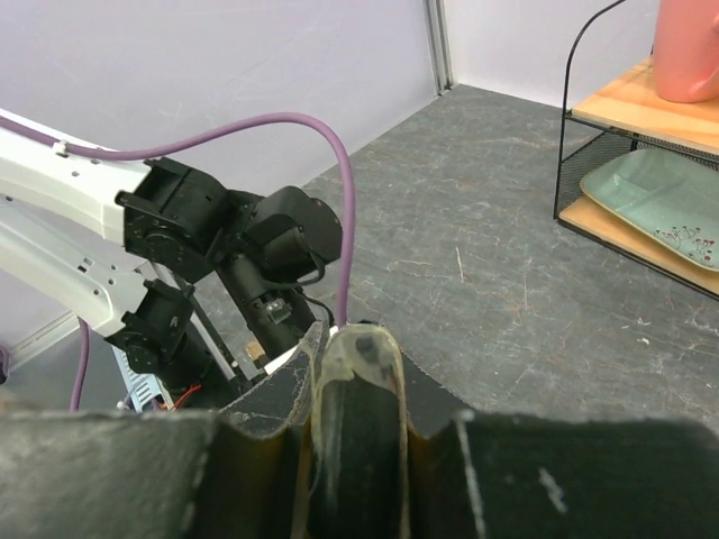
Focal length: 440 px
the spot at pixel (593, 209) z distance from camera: 0.577m.
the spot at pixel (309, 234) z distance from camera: 0.340m.
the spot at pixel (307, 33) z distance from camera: 0.785m.
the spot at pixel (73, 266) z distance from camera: 0.424m.
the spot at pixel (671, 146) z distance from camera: 0.417m.
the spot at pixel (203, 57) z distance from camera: 0.706m.
